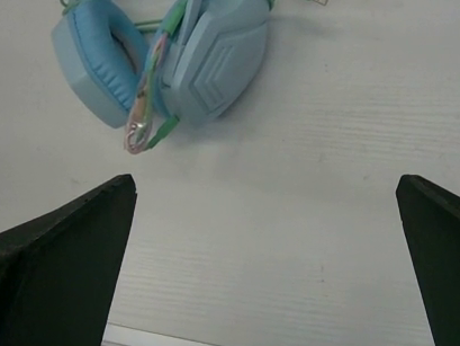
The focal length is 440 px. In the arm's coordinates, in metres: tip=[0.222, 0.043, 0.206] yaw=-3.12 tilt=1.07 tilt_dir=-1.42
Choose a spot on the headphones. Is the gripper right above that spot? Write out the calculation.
Headphones: at (174, 29)
Spot straight below the gripper: (330, 195)
Gap right in the image ≈ -0.092 m
Gap up in the image ≈ 0.111 m
Image right, in the arm's axes = (cos(yaw), sin(yaw)) = (cos(-3.12), sin(-3.12)) = (-1.000, -0.022)
Image up, in the arm's axes = (-sin(yaw), cos(yaw)) = (0.022, -1.000)
Move = gap right × image right + gap up × image up = -0.092 × (-1.000, -0.022) + 0.111 × (0.022, -1.000) = (0.094, -0.109) m
New position = tip + move = (0.222, 0.043) + (0.094, -0.109) = (0.316, -0.066) m
Length of the move = √(0.094² + (-0.109)²) = 0.144 m
Lined up (within 0.02 m)? 0.144 ≥ 0.02, so no
